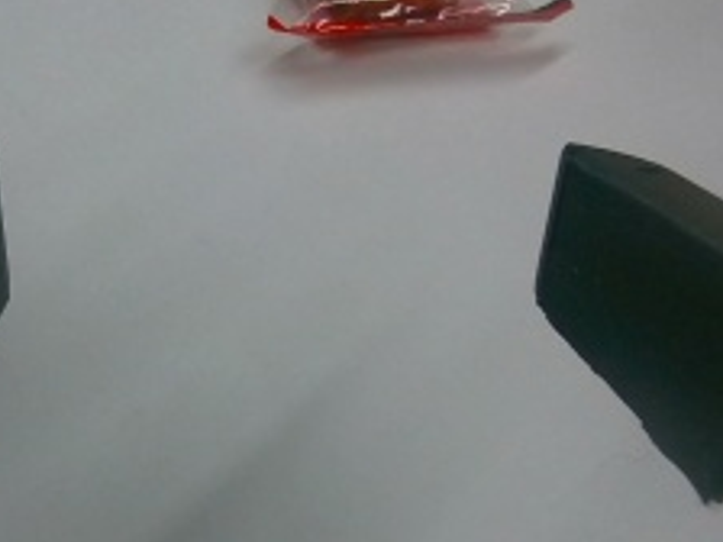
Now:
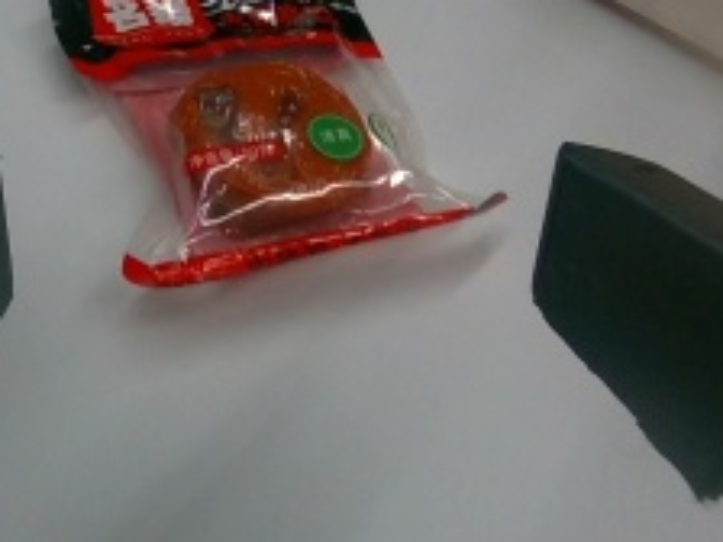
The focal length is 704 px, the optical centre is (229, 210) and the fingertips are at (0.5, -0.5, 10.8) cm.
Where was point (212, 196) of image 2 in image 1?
out of view
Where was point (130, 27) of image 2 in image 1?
out of view
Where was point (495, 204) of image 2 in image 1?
[562, 11]
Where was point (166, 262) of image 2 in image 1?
[297, 26]
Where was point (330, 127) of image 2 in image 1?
out of view
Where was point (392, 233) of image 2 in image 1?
[473, 26]
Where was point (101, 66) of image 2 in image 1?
out of view
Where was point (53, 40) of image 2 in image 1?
out of view
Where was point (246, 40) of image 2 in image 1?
out of view
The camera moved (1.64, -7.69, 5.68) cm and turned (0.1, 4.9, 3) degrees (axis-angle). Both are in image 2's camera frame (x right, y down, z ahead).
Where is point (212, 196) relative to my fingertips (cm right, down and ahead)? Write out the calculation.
Match in image 1: out of view, so can't triangulate
Estimated depth ≈ 19.3 cm
Right of the camera = (x - centre x) * depth / focal length = (212 - 229) * 19.3 / 704 = -0.5 cm
Down from the camera = (y - centre y) * depth / focal length = (196 - 210) * 19.3 / 704 = -0.4 cm
From the fingertips = (right, down, depth) - fingertips = (-0.5, -0.4, 19.3) - (0.5, -0.5, 10.8) = (-1.0, 0.1, 8.5) cm
Between the fingers? no
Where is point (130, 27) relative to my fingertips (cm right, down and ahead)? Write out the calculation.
Match in image 1: out of view, so can't triangulate
Estimated depth ≈ 24.3 cm
Right of the camera = (x - centre x) * depth / focal length = (130 - 229) * 24.3 / 704 = -3.4 cm
Down from the camera = (y - centre y) * depth / focal length = (27 - 210) * 24.3 / 704 = -6.3 cm
From the fingertips = (right, down, depth) - fingertips = (-3.4, -6.3, 24.3) - (0.5, -0.5, 10.8) = (-3.9, -5.8, 13.5) cm
Between the fingers? no
